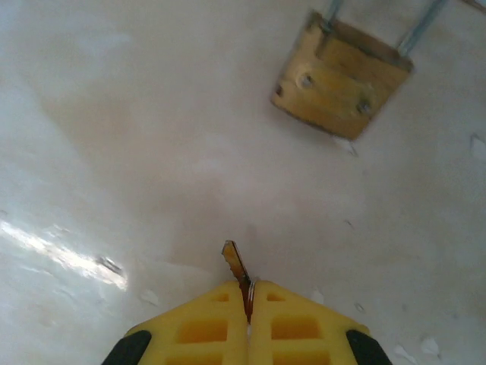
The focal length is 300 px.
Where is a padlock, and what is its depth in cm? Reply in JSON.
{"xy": [342, 77], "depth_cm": 7.7}
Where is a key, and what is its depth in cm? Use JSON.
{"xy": [235, 262], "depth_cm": 9.8}
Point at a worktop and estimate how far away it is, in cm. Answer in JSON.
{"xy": [113, 113], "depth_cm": 9.1}
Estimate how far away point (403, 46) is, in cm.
10.0
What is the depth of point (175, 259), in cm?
9.6
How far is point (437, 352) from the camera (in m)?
0.108
